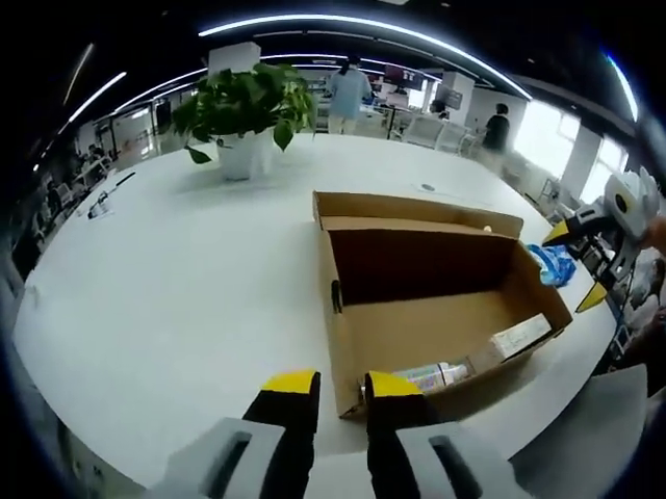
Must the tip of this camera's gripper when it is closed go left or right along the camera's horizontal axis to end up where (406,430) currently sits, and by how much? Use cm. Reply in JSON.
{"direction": "right", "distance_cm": 2.3}

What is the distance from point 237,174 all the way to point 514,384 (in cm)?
67.0

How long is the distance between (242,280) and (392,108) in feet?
10.979

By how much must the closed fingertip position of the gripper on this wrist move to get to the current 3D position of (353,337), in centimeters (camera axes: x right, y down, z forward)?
(1.3, 1.9, 10.0)

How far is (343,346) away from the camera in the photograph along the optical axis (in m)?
0.123

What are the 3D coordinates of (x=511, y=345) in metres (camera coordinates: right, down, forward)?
(0.165, 0.073, 0.159)

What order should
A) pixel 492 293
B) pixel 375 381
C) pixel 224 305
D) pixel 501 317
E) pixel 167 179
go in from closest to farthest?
pixel 375 381 → pixel 224 305 → pixel 501 317 → pixel 492 293 → pixel 167 179

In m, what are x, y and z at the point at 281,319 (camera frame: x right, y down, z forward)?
(-0.069, 0.054, 0.233)

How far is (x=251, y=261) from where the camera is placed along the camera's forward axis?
0.941 ft

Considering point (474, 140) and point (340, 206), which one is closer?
point (340, 206)

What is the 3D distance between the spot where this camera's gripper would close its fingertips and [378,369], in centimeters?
9.8

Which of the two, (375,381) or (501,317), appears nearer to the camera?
(375,381)

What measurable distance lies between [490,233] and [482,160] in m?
3.600

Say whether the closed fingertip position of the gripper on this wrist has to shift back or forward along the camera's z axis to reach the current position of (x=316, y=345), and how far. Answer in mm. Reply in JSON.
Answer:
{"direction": "forward", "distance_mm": 92}

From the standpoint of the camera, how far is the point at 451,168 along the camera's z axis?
0.755 meters

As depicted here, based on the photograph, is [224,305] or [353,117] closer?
[224,305]

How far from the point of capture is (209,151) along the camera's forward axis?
65.5cm

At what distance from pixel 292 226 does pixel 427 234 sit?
0.218m

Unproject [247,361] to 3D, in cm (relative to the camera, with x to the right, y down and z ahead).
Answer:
(-9.8, 9.1, 19.3)

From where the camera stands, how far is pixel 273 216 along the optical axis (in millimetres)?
366

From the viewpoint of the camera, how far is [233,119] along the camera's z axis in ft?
1.011

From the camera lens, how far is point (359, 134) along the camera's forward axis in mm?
2558

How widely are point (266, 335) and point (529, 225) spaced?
0.810 m

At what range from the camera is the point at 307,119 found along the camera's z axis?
437 millimetres

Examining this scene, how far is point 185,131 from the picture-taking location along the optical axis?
287 millimetres

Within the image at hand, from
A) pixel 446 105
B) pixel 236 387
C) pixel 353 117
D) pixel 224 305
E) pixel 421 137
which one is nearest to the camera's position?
pixel 236 387

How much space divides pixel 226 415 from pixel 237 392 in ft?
0.090
